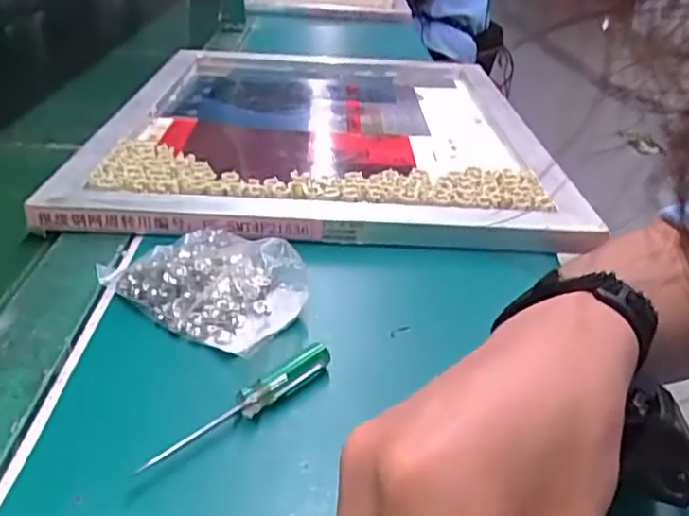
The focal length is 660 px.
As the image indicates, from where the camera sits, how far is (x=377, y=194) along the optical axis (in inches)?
19.71

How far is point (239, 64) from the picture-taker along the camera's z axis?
0.827 m

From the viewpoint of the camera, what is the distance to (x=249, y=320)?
378 millimetres

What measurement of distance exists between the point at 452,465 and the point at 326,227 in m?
0.299

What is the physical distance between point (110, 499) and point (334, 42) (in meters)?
1.099

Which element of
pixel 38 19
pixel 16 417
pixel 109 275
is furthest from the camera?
pixel 38 19

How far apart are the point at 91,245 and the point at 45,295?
0.215 ft

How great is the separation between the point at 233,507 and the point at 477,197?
0.313 metres

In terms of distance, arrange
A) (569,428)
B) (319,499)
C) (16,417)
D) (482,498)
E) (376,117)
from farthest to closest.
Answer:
1. (376,117)
2. (16,417)
3. (319,499)
4. (569,428)
5. (482,498)

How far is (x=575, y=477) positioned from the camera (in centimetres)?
19.5

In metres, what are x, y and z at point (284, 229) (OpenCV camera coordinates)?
(-0.043, -0.021, 0.468)

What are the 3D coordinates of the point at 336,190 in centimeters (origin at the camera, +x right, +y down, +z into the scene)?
(-0.6, -5.1, 49.9)

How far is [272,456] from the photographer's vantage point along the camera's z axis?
299mm

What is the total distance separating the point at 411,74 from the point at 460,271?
445mm

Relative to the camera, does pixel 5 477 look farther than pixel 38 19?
No

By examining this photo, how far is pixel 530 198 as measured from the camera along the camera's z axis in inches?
19.77

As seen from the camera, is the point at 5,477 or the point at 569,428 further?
the point at 5,477

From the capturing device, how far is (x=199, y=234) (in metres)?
0.453

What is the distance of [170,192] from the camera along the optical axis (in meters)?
0.481

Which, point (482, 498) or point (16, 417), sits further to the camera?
point (16, 417)

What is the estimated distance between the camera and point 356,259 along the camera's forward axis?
477mm

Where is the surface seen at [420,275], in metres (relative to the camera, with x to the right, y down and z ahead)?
(0.056, 0.013, 0.481)

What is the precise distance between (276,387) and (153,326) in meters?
0.096
